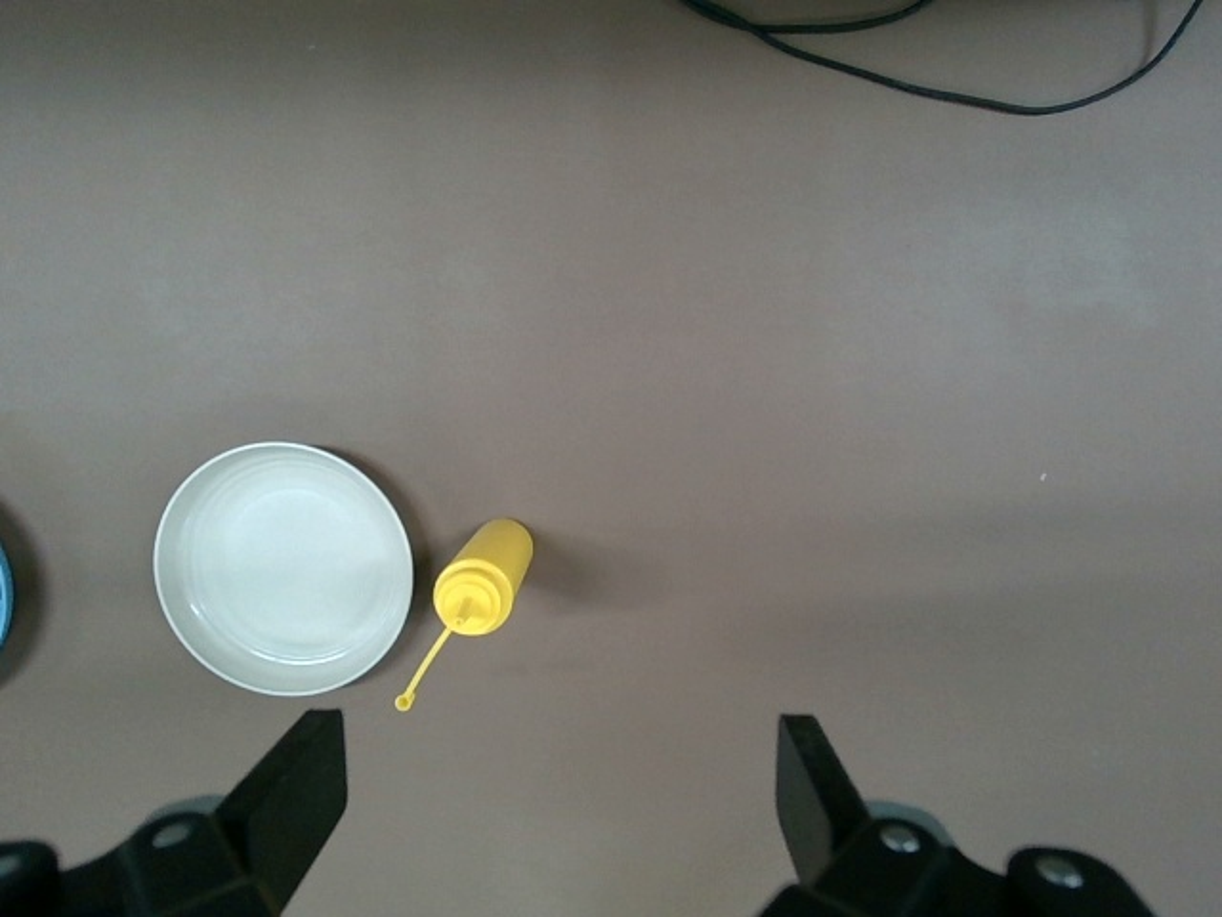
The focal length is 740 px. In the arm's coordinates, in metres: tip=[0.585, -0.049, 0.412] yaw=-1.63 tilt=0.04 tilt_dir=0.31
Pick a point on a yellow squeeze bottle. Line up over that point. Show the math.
Yellow squeeze bottle: pixel (478, 587)
Spot straight below the gripper: (604, 496)
Gap right in the picture ≈ -0.072 m
Gap up in the picture ≈ -0.034 m
Picture right, in the arm's axes = (cos(yaw), sin(yaw)) = (cos(-1.63), sin(-1.63)) = (-0.059, -0.998)
Picture up, in the arm's axes = (-sin(yaw), cos(yaw)) = (0.998, -0.059)
Move = gap right × picture right + gap up × picture up = -0.072 × (-0.059, -0.998) + (-0.034) × (0.998, -0.059) = (-0.030, 0.074) m
New position = tip + move = (0.585, -0.049) + (-0.030, 0.074) = (0.555, 0.025) m
Distance to move = √((-0.030)² + 0.074²) = 0.080 m
Lined up before the move (within 0.02 m)? 0.080 ≥ 0.02, so no
